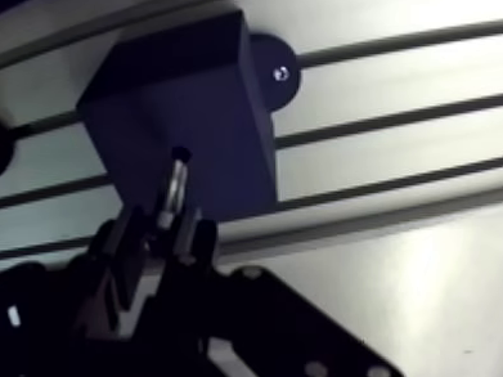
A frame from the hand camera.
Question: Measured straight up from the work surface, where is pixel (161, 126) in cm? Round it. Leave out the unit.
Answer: 7

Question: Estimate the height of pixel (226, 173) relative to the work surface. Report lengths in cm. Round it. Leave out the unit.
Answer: 7

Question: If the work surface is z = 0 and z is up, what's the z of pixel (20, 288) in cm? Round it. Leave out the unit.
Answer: 17

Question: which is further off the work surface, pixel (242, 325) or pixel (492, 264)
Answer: pixel (242, 325)

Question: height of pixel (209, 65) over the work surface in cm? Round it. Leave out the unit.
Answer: 6

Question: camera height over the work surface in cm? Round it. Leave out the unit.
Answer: 26

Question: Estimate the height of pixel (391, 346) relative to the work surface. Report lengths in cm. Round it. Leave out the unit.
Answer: 0

